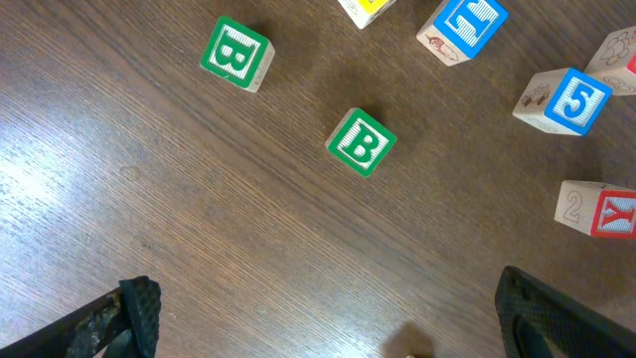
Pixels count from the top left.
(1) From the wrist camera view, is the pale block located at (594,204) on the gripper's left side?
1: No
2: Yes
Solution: 1
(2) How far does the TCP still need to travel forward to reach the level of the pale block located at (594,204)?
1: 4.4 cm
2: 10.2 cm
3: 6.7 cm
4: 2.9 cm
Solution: 2
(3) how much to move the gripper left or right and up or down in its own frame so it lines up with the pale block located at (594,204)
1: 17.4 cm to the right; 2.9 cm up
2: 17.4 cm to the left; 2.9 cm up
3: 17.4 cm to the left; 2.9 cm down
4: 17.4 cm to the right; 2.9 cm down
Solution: 4
